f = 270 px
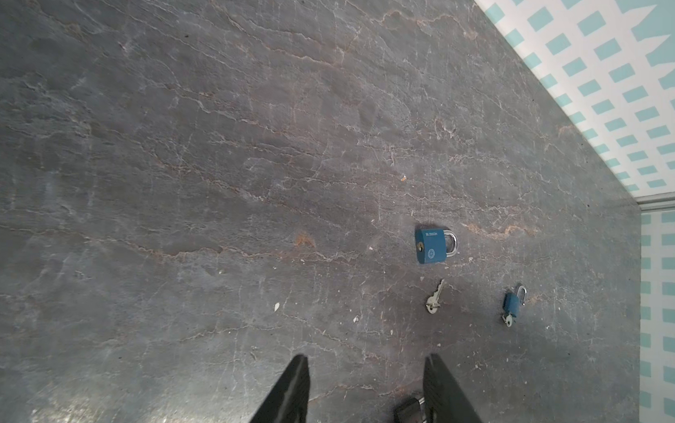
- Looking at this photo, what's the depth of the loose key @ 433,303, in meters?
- Estimated at 0.314 m.
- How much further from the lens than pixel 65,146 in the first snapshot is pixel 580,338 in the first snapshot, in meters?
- My estimate is 0.240 m.
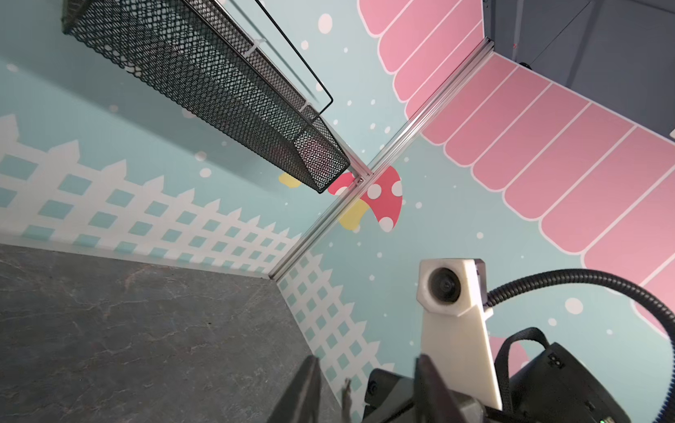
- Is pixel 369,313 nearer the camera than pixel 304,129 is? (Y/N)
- N
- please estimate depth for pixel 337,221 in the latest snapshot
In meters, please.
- Estimated at 0.886 m.
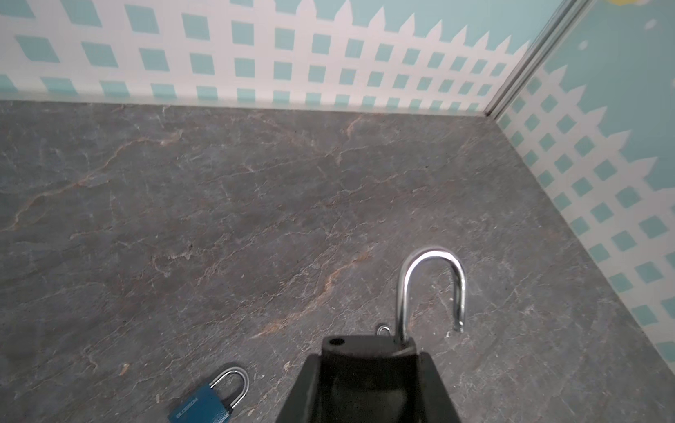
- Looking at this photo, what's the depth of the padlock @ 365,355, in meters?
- It's about 0.086 m away.
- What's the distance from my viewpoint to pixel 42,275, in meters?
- Around 0.292 m.
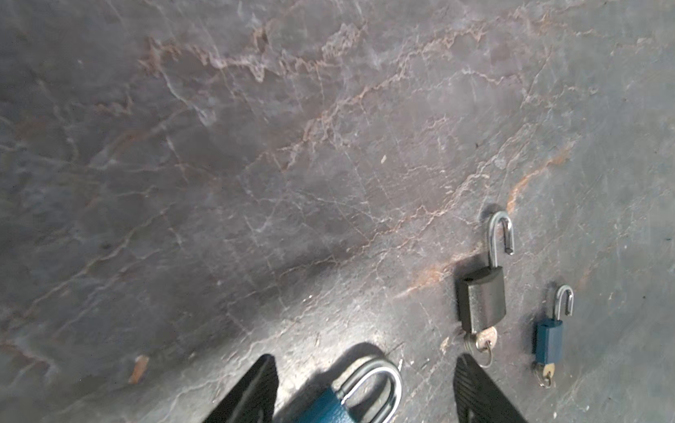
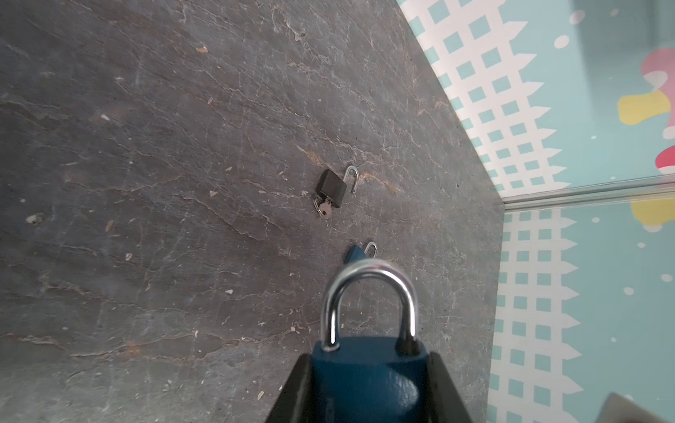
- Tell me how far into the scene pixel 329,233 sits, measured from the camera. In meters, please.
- 0.311 m, roughly.
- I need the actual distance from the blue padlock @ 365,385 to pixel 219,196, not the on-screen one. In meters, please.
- The distance is about 0.201 m.
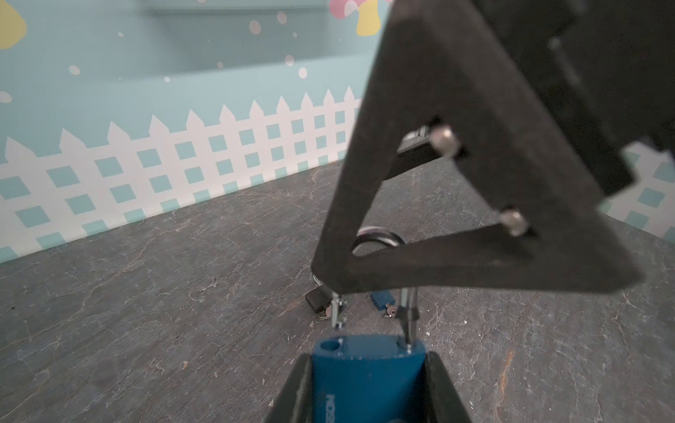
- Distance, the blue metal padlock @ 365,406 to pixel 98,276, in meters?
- That's roughly 0.513 m.
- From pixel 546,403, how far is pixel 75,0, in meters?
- Roughly 0.764 m in a straight line.
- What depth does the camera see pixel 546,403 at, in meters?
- Estimated at 0.254 m.
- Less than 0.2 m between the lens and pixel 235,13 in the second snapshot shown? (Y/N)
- N
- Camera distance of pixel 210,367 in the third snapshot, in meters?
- Around 0.278 m.
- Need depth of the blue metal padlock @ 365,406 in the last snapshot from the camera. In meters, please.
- I'd estimate 0.072 m.
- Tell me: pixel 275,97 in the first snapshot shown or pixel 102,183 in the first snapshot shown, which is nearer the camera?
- The closer one is pixel 102,183 in the first snapshot shown.
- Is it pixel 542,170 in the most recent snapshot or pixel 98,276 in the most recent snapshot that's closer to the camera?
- Should be pixel 542,170 in the most recent snapshot.
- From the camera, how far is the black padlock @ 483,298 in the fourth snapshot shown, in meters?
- I'd estimate 0.145 m.
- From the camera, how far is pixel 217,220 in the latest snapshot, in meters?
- Its depth is about 0.537 m.
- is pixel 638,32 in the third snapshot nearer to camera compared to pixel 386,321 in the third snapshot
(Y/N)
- N
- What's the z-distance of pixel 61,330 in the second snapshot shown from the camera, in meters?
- 0.399 m.
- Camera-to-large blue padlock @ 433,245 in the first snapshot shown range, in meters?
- It's 0.309 m away.
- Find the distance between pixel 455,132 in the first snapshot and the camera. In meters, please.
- Maybe 0.370 m.
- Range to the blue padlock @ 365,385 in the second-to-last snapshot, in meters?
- 0.077 m or so.
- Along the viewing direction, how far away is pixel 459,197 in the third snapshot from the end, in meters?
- Estimated at 0.152 m.
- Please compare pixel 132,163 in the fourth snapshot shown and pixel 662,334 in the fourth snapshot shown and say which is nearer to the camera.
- Pixel 132,163 in the fourth snapshot shown, it seems.
